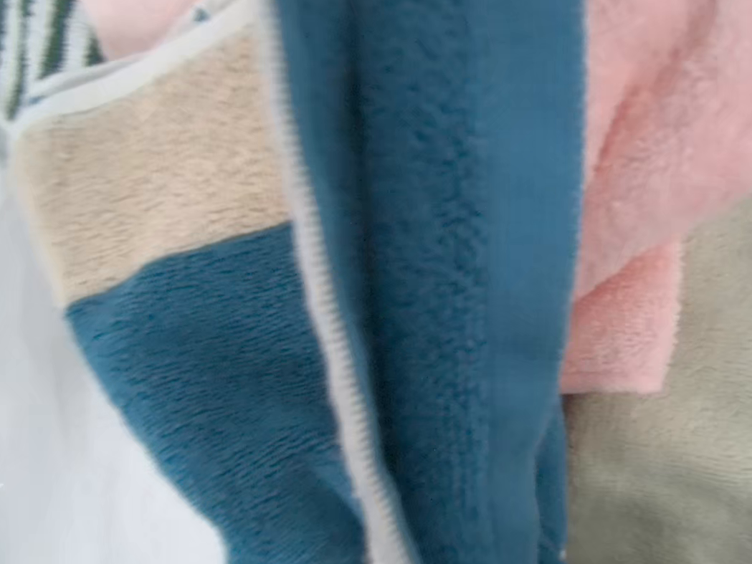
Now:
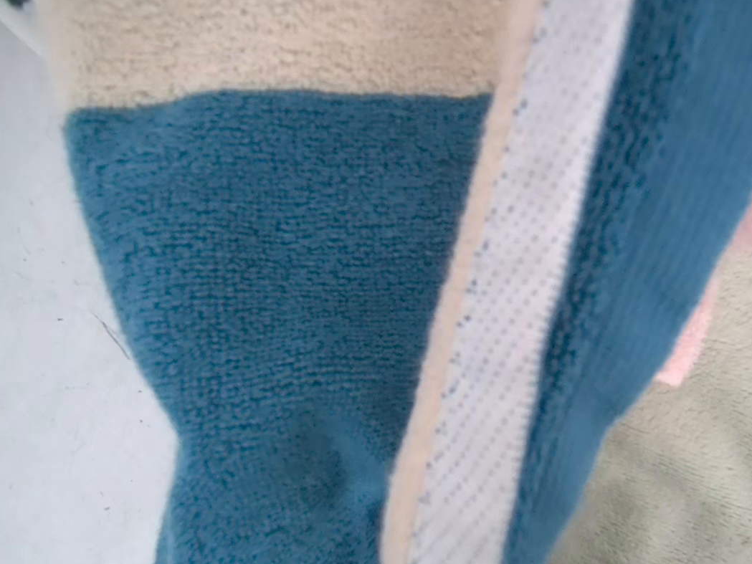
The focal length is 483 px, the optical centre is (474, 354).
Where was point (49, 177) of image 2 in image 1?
hidden
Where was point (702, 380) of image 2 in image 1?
[705, 375]
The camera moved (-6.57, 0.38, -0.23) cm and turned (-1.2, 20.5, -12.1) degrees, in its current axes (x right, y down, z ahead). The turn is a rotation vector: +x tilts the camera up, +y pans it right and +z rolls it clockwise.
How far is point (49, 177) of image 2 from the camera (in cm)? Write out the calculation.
Same point in image 1: hidden, so can't triangulate
Estimated depth ≈ 15.3 cm
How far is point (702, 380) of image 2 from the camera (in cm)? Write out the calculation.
Same point in image 1: (705, 375)
Lens distortion: small
With the camera's turn undone = (705, 375) rotated by (1.2, -20.5, 12.1) degrees = (510, 390)
Disparity in x = 510 − 702 = -192 px
Pixels from centre = 510 − 474 = 36 px
Depth = (focal length × move right − pixels from centre × move ahead) ÷ disparity = (483 × (-6.57) − 36 × (-0.23)) ÷ (-192) = (-3173.31 − (-8.28)) ÷ (-192) = -3165.03 ÷ (-192) = 16.5 cm
